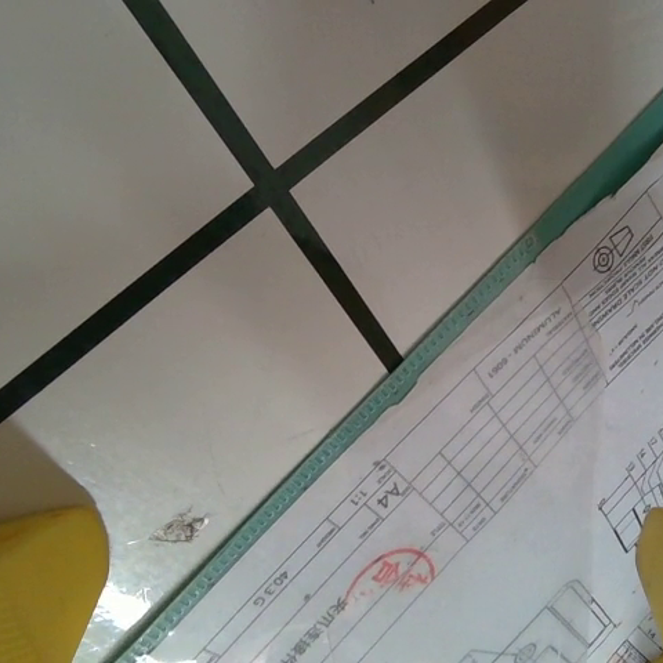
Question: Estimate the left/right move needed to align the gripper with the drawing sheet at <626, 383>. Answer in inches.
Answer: 2.7 inches to the right.

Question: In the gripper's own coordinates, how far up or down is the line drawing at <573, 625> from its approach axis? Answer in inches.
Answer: Go 3.4 inches down.

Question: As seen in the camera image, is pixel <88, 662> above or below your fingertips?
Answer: Pixel <88, 662> appears below the fingertips in the camera image.

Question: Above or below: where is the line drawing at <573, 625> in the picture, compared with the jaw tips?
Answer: In the picture, the line drawing at <573, 625> is below the jaw tips.

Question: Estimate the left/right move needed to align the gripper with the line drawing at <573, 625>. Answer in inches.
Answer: 2.6 inches to the right.

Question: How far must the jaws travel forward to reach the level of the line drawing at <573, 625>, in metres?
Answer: The line drawing at <573, 625>: 0.045 metres.

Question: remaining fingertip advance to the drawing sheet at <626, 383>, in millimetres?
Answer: About 54 millimetres, forward only.

